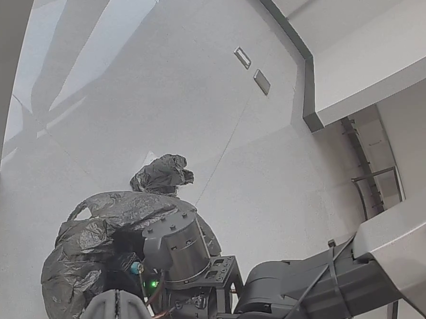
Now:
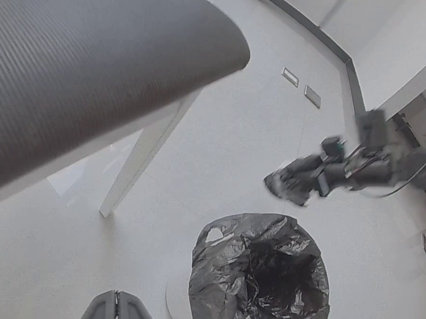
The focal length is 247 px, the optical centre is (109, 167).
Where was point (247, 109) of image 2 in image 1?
[184, 80]
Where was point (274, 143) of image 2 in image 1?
[207, 120]
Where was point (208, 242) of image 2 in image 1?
[77, 221]
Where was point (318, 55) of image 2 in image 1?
[279, 45]
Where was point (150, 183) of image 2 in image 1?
[49, 143]
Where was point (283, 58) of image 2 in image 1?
[240, 38]
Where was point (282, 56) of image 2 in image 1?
[240, 36]
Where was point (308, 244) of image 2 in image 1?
[203, 240]
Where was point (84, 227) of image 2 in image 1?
out of view
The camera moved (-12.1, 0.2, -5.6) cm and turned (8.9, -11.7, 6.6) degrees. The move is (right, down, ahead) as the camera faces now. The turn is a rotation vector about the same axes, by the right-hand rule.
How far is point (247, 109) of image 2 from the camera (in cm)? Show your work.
In image 1: (184, 80)
Lens distortion: too large to triangulate
Depth ≈ 84.9 cm
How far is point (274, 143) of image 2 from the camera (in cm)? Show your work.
In image 1: (207, 120)
Lens distortion: too large to triangulate
Depth ≈ 79.6 cm
